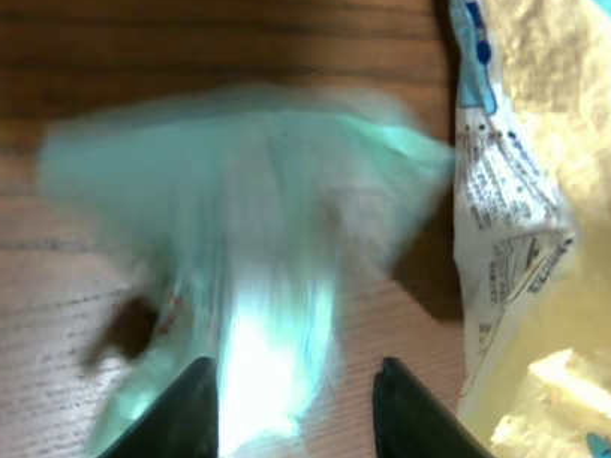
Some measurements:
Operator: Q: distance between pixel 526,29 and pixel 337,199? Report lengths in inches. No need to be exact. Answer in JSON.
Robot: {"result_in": 3}
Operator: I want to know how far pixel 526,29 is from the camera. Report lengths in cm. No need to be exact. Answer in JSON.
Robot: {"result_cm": 14}
